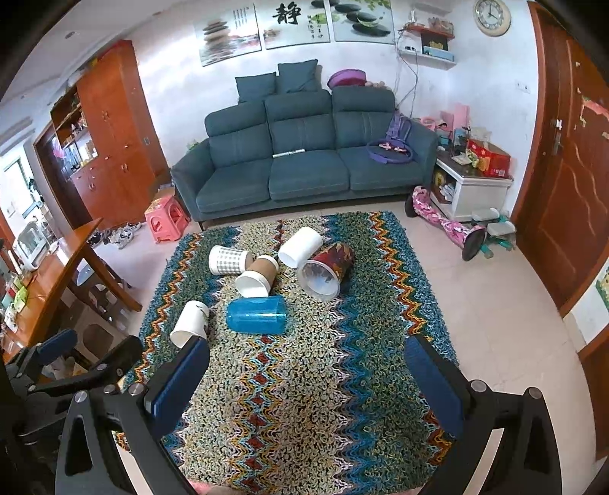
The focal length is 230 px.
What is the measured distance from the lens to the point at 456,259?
1.300 meters

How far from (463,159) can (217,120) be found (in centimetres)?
205.7

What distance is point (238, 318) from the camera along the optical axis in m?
0.388

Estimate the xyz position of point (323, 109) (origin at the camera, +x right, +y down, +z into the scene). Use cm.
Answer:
(12.7, -134.2, 165.1)

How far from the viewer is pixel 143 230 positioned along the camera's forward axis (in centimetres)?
206.7

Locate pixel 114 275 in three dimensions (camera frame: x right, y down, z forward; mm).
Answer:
(-1469, 51, 1333)

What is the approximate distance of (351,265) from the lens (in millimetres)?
501

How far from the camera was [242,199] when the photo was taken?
5.104 ft

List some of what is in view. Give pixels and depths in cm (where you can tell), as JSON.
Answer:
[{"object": "door", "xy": [563, 213]}, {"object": "pink hoverboard", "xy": [445, 225], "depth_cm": 134.2}, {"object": "red cup", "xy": [326, 272]}, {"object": "blue cup", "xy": [256, 315], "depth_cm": 38.8}]

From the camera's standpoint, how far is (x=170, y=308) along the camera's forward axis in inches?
18.71

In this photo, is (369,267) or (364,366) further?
(369,267)

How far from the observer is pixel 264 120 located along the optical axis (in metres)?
1.710

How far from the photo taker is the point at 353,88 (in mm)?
1527

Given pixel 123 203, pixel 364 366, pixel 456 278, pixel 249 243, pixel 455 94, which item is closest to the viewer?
pixel 364 366

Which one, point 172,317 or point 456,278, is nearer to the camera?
point 172,317

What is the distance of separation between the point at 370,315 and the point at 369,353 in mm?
77

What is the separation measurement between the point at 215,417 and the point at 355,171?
1556mm

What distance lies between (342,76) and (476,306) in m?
1.977
